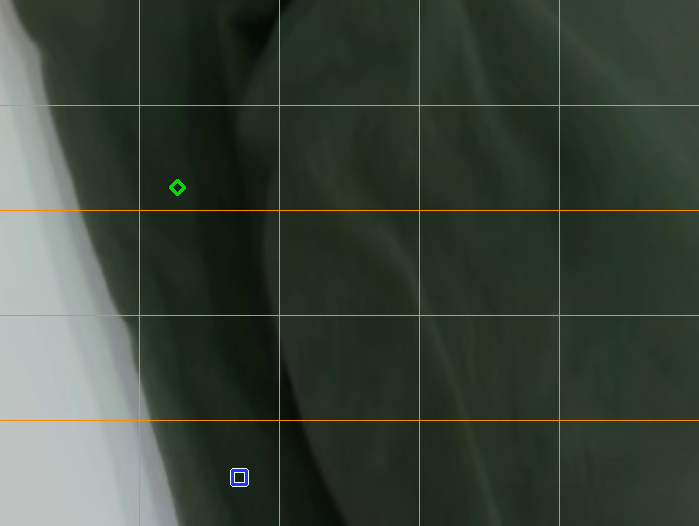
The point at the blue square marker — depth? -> ~7.8 inches
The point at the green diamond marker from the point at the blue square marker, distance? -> ~2.6 inches
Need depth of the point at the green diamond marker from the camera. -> ~8.4 inches
